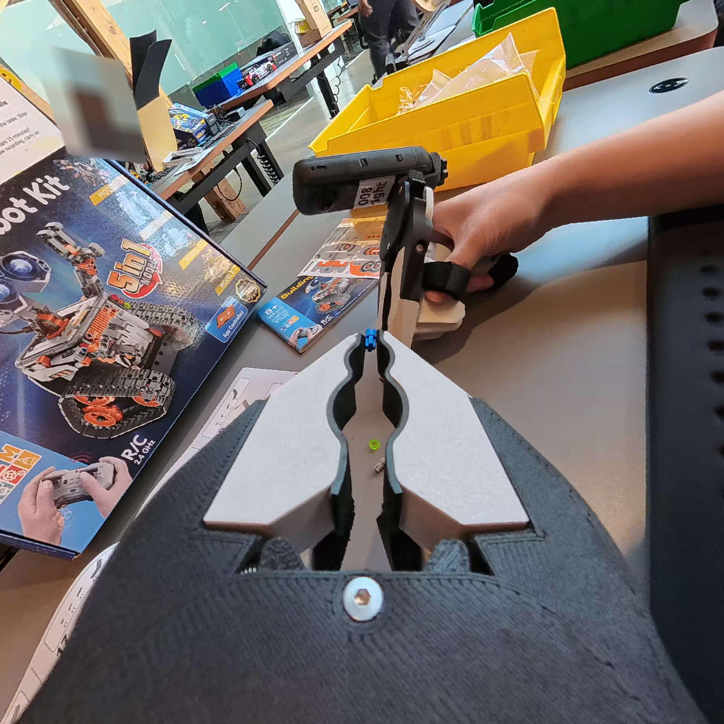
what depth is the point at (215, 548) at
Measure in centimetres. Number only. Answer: 6.1
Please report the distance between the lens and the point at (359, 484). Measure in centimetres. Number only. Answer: 24.0
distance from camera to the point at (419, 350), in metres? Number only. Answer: 0.295
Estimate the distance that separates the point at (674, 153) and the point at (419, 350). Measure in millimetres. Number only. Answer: 219
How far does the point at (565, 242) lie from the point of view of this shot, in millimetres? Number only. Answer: 303
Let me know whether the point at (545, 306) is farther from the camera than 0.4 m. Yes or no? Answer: no
